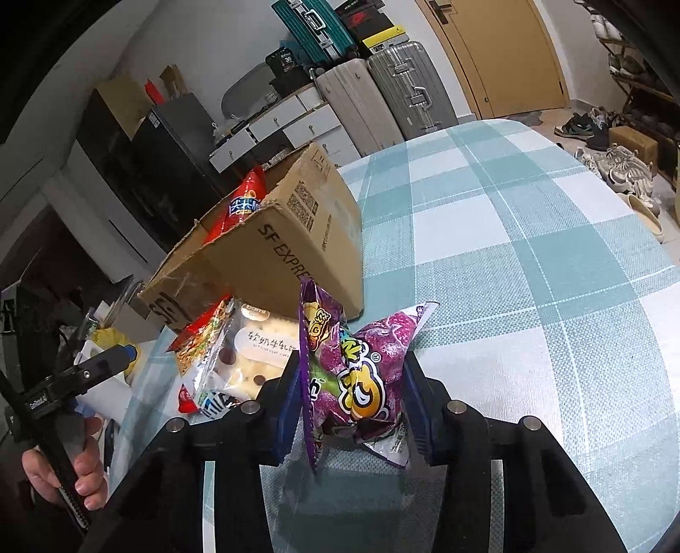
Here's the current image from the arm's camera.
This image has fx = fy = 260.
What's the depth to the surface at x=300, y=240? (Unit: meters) ~0.137 m
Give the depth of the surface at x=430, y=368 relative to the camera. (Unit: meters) ~0.134 m
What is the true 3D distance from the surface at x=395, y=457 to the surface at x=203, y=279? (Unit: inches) ~6.3 in
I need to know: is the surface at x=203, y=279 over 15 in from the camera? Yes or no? no
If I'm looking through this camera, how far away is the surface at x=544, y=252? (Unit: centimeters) ~13.9 cm
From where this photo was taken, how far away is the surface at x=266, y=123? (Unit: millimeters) ~1301 mm
